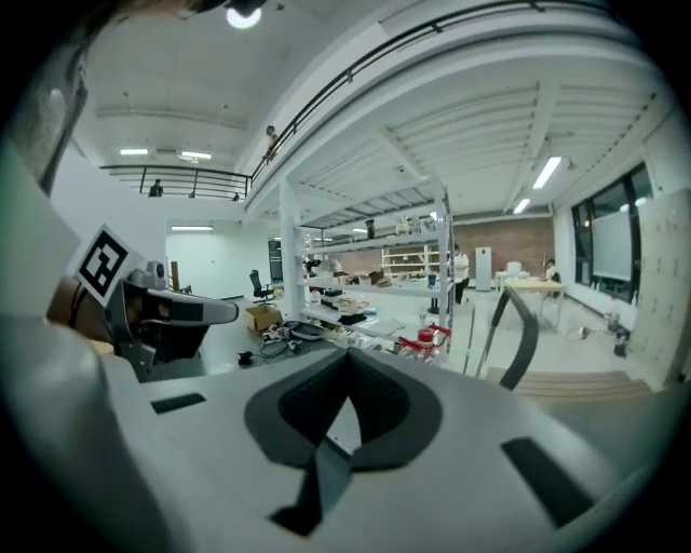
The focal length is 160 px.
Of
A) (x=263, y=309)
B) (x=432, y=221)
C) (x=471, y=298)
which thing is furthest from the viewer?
(x=471, y=298)

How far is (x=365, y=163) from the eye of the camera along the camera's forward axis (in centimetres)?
243.7

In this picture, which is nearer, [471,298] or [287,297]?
[287,297]

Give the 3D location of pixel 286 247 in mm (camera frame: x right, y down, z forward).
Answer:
(-896, -350, 2319)

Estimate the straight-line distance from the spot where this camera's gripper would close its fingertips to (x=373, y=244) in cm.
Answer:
135.3

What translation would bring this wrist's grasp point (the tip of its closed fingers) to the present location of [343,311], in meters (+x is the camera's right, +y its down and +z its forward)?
(-0.030, 0.420, 1.768)

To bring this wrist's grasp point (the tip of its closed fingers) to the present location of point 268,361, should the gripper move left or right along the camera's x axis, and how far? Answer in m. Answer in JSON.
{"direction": "left", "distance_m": 0.824}

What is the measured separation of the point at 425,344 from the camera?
21.08 inches

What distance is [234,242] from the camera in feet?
16.213

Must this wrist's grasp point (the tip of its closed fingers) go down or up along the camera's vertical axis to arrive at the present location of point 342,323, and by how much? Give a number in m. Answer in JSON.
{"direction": "down", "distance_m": 0.517}

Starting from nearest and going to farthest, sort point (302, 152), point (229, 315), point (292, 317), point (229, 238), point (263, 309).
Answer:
1. point (229, 315)
2. point (302, 152)
3. point (292, 317)
4. point (263, 309)
5. point (229, 238)

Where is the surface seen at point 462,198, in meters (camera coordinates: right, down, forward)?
(3.092, -1.959, 3.600)

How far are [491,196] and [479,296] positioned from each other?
113.36 inches

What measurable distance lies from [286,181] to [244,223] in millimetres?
3737

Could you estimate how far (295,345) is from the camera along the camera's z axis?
1.689 metres

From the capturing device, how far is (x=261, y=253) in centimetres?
567.3

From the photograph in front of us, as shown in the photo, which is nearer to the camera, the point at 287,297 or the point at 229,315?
the point at 229,315

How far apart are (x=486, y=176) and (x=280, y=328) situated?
4.532 m

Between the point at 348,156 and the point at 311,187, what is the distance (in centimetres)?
122.5

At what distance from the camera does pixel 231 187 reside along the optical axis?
4.129m

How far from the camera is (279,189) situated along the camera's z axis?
269.3 cm

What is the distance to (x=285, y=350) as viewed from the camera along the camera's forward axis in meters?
1.708

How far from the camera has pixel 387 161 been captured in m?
2.361

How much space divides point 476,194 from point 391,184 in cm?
237.5

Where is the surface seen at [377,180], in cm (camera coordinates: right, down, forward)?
(62.0, -185.0, 304.6)

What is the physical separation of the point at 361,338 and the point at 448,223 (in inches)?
68.34

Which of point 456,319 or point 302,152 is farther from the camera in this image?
point 456,319
